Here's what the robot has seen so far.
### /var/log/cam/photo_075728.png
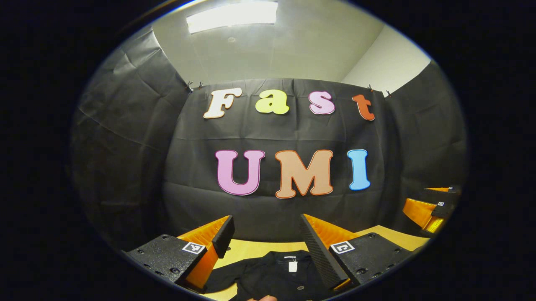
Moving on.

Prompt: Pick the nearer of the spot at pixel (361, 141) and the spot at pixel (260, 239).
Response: The spot at pixel (260, 239).

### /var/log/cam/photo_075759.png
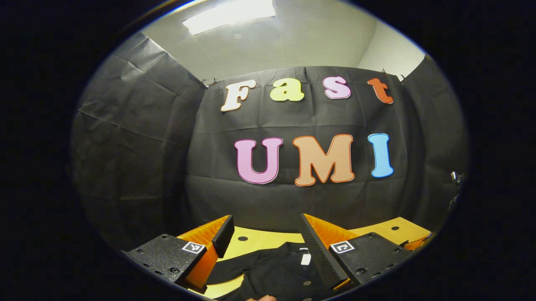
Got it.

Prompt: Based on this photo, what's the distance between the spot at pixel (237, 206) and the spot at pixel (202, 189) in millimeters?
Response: About 285 millimetres.

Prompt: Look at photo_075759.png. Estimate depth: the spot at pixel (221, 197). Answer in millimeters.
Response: About 741 millimetres.

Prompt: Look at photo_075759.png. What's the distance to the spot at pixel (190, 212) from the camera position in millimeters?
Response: About 777 millimetres.

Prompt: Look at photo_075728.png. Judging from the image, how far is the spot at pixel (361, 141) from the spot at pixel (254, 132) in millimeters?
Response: About 677 millimetres.

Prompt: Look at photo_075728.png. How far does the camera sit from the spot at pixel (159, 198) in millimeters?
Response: About 641 millimetres.

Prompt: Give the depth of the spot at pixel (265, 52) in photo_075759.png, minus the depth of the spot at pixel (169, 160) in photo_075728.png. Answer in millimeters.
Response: 696 millimetres.

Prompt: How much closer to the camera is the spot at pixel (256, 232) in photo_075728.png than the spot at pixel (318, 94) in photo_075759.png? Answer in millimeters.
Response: 108 millimetres.

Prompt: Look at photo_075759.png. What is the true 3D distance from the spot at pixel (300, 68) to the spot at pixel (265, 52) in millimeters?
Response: About 1214 millimetres.

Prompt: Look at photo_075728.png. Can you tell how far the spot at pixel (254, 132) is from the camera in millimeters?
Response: About 773 millimetres.

